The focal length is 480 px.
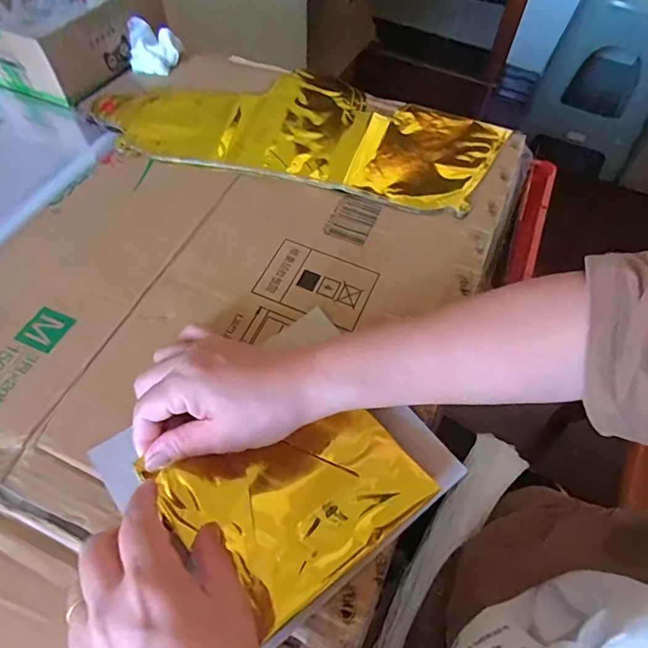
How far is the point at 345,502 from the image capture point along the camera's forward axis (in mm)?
296

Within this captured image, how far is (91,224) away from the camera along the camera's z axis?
430mm

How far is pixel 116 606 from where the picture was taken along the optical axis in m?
0.211

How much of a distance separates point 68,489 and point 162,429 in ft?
0.244

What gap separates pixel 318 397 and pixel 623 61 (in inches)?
71.95

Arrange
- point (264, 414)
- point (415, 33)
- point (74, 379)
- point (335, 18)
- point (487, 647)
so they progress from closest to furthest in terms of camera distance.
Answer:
point (264, 414), point (487, 647), point (74, 379), point (335, 18), point (415, 33)

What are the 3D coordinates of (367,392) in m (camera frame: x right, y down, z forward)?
(0.027, 0.042, 0.294)

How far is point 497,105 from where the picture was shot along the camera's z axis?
2.084m

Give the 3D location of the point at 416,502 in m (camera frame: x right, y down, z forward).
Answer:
(0.057, 0.110, 0.297)

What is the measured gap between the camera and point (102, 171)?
473mm

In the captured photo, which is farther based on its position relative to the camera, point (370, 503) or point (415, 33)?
point (415, 33)

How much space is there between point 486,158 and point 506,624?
0.428 m

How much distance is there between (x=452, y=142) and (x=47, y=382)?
17.33 inches

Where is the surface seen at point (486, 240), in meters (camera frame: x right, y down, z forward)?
(0.148, -0.076, 0.438)

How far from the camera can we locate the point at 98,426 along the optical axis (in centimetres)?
32.8

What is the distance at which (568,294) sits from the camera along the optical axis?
0.278m

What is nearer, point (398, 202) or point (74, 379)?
point (74, 379)

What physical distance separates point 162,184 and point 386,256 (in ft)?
0.743

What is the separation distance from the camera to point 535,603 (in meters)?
0.333

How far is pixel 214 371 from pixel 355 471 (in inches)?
4.32

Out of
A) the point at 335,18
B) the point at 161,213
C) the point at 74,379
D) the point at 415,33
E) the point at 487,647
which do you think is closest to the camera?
the point at 487,647

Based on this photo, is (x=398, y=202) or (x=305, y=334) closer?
(x=305, y=334)

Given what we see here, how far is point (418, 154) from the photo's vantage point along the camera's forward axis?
0.506m
